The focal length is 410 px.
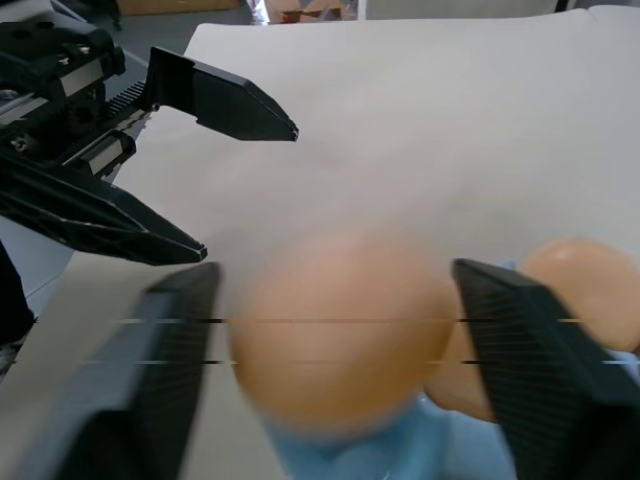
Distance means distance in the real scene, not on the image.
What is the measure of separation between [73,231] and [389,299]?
0.315 ft

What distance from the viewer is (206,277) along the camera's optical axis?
0.09 metres

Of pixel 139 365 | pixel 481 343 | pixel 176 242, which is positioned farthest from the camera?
pixel 176 242

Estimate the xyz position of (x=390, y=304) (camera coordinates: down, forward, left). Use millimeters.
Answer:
(14, 89, -15)

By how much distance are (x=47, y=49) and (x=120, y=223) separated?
68 mm

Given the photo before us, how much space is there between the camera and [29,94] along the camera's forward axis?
13.2 cm

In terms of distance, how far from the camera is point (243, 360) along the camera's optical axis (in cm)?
8.7

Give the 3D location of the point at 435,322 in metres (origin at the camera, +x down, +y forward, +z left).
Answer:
(0.018, 0.092, -0.026)

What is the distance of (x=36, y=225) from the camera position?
124mm

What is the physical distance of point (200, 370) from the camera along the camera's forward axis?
80 millimetres

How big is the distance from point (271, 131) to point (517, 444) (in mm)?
143

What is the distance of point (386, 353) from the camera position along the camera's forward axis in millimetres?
85

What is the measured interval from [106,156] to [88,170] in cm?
1.1

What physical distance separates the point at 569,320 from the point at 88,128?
17.1cm

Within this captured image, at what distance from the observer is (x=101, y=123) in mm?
165

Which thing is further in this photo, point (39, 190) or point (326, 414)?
point (39, 190)

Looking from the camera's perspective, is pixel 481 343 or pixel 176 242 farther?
pixel 176 242

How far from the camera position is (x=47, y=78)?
130 mm

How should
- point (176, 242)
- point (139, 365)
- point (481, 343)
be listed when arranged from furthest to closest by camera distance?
point (176, 242) > point (481, 343) > point (139, 365)

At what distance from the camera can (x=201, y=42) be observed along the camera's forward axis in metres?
0.47

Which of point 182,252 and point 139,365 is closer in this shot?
point 139,365

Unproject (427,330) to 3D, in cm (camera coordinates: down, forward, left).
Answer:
(2.0, 9.0, -2.3)

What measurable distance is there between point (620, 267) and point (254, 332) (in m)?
0.14
